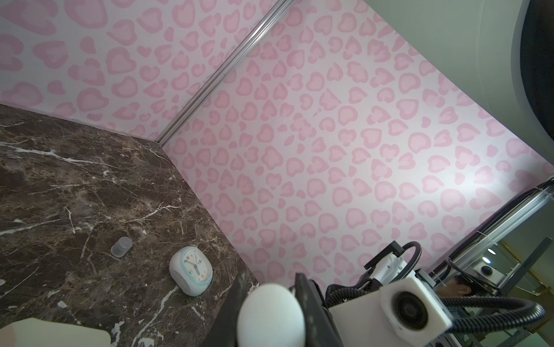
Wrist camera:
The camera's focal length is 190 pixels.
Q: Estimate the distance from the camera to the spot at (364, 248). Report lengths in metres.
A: 0.695 meters
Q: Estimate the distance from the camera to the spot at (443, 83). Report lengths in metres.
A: 0.668 meters
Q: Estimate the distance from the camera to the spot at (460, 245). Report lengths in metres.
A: 0.625 meters
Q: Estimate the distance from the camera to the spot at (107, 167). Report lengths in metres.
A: 0.493 meters
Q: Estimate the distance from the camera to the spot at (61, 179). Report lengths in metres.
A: 0.379 meters
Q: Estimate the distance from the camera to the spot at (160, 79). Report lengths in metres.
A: 0.640 meters
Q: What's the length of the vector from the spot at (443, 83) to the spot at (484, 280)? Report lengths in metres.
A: 0.595 meters
